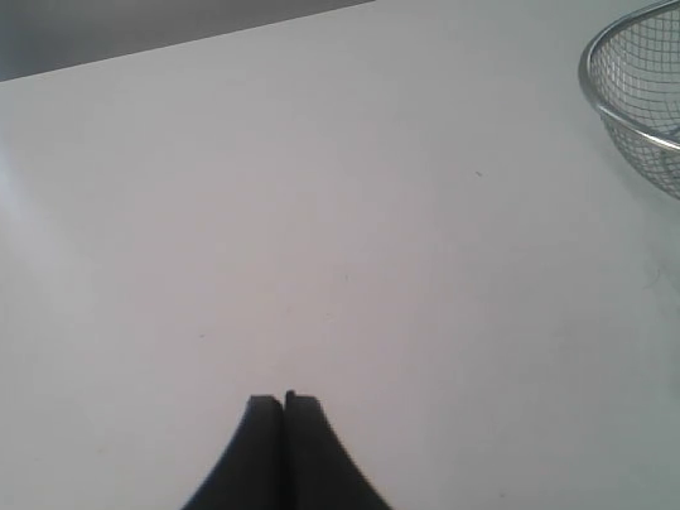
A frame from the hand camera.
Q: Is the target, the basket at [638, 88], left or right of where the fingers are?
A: For the basket at [638, 88], it's right.
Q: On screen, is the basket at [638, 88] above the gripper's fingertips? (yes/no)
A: Yes.
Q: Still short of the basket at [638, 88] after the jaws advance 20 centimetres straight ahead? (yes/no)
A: yes
